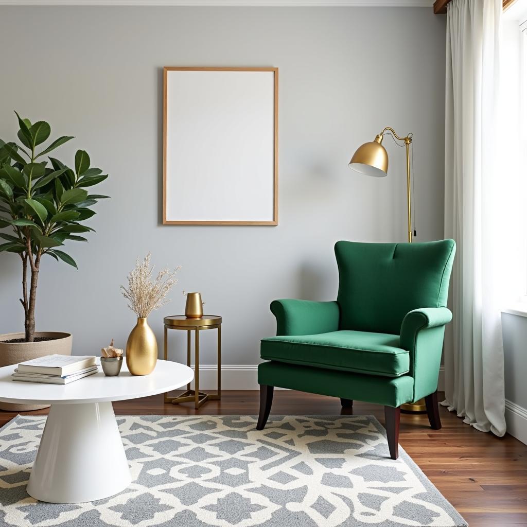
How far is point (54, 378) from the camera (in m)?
1.902
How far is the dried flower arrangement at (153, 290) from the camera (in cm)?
208.4
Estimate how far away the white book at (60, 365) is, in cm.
193.1
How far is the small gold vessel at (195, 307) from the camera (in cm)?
329.3
